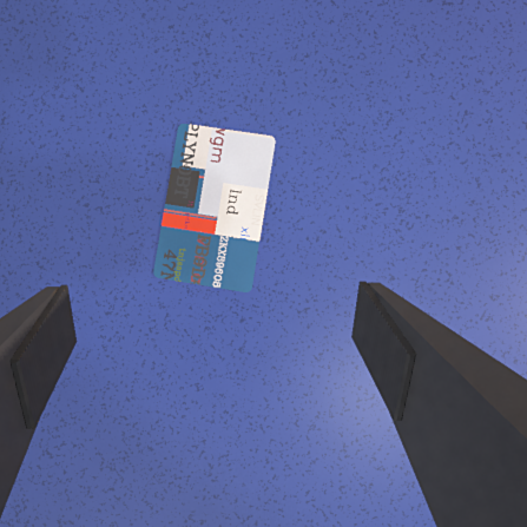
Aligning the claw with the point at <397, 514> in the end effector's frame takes 9.3 cm to the right and 15.2 cm down.
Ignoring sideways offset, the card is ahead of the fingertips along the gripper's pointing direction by 12.2 cm.
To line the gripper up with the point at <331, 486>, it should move 6.0 cm to the right and 14.1 cm down.
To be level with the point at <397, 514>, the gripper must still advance 4.6 cm.
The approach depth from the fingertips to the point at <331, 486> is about 5.4 cm.
